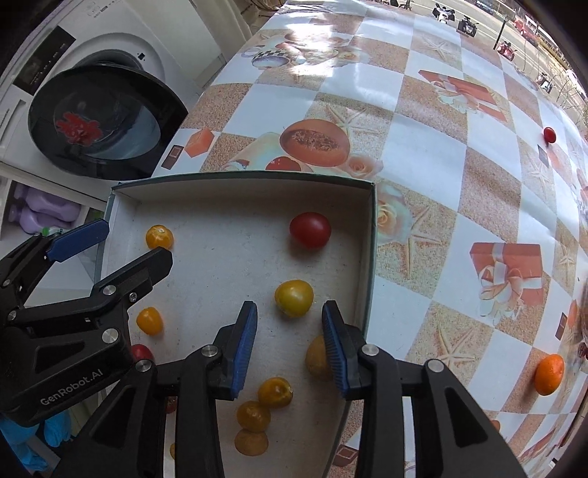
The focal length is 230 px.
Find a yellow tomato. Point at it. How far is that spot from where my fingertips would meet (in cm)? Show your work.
Where the fingertips would meet: at (290, 313), depth ~ 12.9 cm
Yellow tomato: at (294, 298), depth ~ 12.2 cm
Ahead = object depth - fingertip depth = 12.2 - 12.9 = -0.7 cm
Right of the fingertips ~ 0.2 cm
Down from the fingertips ~ -1.1 cm
Total distance = sqrt(ahead**2 + right**2 + down**2) = sqrt((-0.7)**2 + 0.2**2 + (-1.1)**2) = 1.3 cm
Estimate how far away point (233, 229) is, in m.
0.154
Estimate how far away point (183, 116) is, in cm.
36.5
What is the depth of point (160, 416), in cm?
5.4
